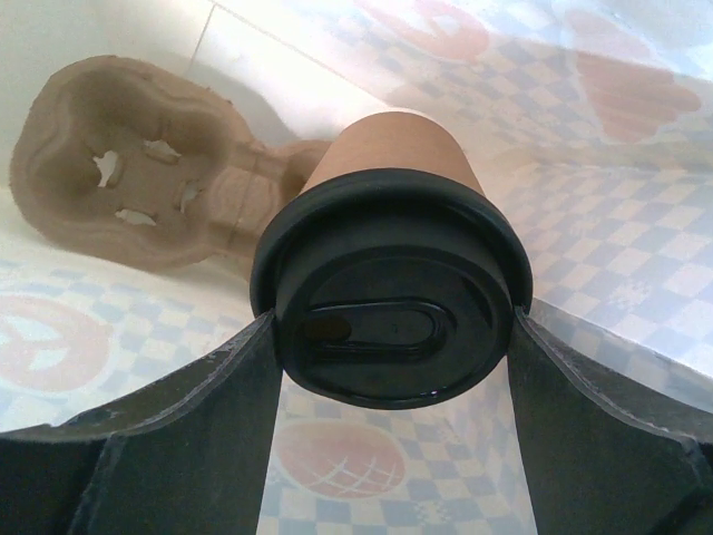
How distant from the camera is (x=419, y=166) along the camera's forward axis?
138 mm

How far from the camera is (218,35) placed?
31.2 cm

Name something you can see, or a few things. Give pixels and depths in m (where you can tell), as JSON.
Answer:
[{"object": "checkered paper bag", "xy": [650, 258]}, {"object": "moulded pulp carrier", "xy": [125, 166], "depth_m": 0.294}]

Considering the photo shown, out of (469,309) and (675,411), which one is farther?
(469,309)

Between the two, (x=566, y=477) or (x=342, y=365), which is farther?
(x=342, y=365)

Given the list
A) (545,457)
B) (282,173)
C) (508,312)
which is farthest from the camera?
(282,173)

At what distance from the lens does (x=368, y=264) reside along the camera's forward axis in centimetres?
12.8

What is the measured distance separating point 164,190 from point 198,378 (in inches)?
9.02

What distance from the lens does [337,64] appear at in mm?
320

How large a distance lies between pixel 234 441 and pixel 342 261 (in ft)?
0.16

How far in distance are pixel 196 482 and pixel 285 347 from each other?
5.8cm

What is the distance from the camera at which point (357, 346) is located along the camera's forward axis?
147 mm

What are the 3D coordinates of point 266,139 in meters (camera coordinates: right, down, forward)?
(-0.059, -0.085, 0.328)

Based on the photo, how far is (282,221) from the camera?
0.13 meters

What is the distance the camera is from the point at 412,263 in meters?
0.13

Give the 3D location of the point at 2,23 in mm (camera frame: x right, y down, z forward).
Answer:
(-199, -138, 290)

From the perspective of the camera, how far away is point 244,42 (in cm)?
31.5

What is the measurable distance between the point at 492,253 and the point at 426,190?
1.11 inches
